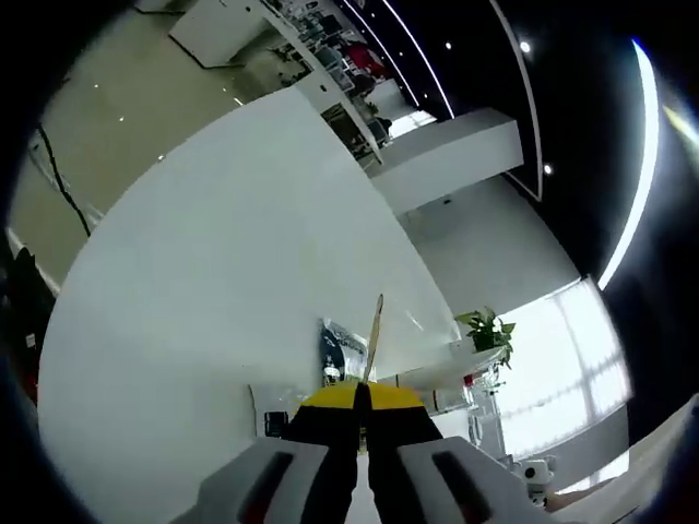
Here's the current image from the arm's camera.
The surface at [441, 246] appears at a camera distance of 311.3 cm.
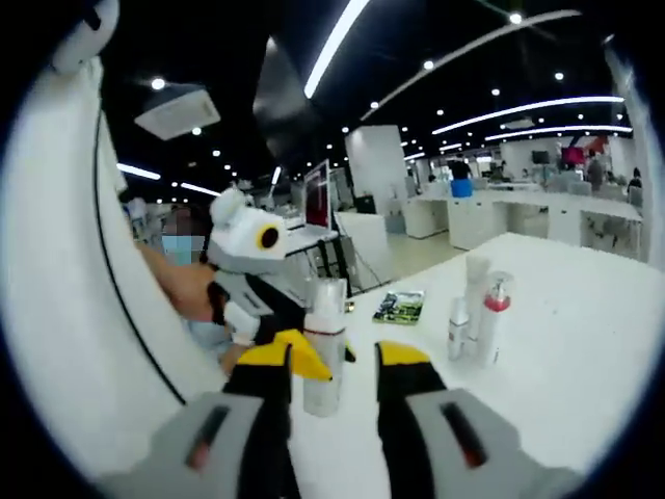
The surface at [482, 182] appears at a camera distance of 348.1 cm.
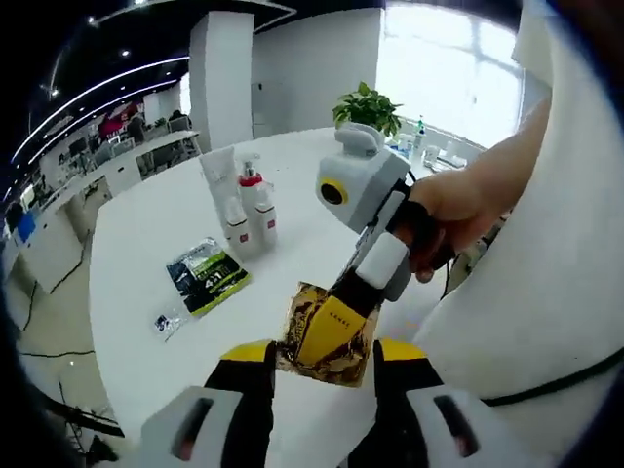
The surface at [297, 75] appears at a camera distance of 222.2 cm.
